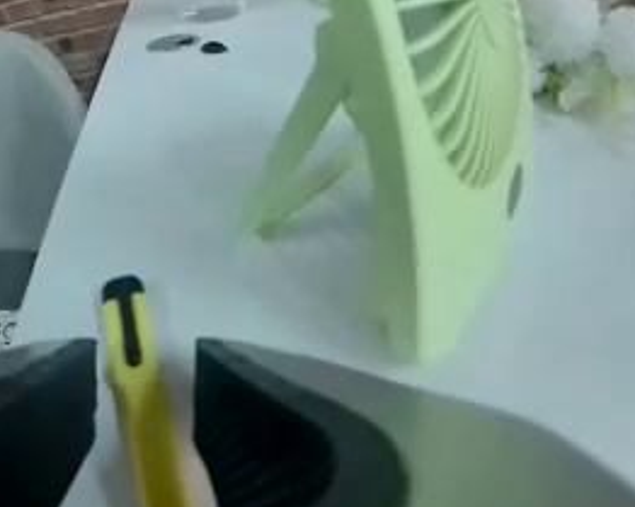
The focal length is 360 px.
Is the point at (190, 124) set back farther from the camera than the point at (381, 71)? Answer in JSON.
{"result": true}
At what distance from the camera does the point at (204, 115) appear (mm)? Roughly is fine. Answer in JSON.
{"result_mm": 223}
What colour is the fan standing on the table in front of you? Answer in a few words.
Pale green
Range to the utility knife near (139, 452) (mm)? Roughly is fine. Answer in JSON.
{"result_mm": 104}
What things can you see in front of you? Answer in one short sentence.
I can see a desk fan, a utility knife and some flowers on a table, with part of a chair and a brick surface behind.
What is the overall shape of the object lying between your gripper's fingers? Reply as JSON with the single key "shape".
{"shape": "long and narrow"}
